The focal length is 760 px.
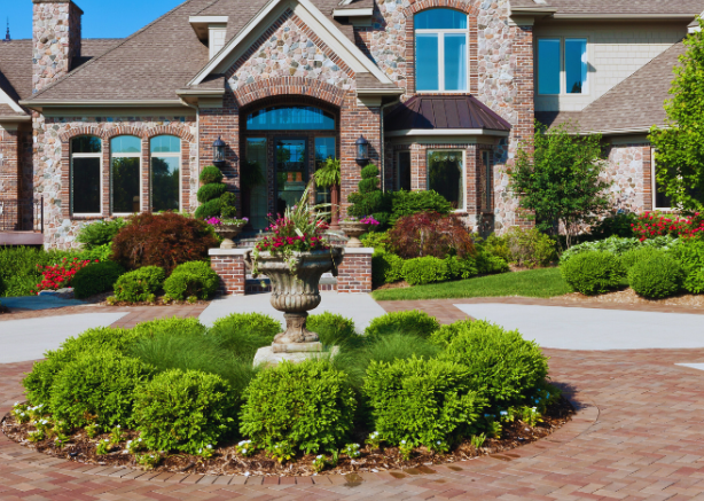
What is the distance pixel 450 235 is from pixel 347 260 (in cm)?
284

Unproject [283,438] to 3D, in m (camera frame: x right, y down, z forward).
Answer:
(-0.52, 1.41, 5.85)

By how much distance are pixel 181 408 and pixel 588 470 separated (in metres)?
3.01

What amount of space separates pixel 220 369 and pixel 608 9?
21.5 meters

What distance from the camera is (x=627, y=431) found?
21.6 ft

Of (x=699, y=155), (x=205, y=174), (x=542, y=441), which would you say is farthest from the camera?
(x=205, y=174)

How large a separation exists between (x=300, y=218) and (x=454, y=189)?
598 inches

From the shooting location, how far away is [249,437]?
602cm

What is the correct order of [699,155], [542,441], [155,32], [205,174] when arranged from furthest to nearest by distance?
[155,32]
[205,174]
[699,155]
[542,441]

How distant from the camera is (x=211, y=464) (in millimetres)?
5813

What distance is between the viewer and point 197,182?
73.6 feet

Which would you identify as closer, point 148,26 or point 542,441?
point 542,441

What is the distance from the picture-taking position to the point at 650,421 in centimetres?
686

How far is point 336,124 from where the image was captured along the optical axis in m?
22.3

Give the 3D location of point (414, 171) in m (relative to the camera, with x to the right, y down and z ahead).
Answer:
(1.77, -2.26, 21.74)

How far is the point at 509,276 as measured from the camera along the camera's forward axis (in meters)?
18.2

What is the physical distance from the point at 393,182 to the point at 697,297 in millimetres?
9324

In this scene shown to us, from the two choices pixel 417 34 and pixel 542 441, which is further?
pixel 417 34

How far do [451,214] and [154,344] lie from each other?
13116 mm

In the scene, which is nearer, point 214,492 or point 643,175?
point 214,492

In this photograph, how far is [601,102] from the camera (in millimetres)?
23956

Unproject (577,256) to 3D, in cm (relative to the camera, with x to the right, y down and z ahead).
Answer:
(458, 10, 1586)

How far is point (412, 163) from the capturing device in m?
21.8
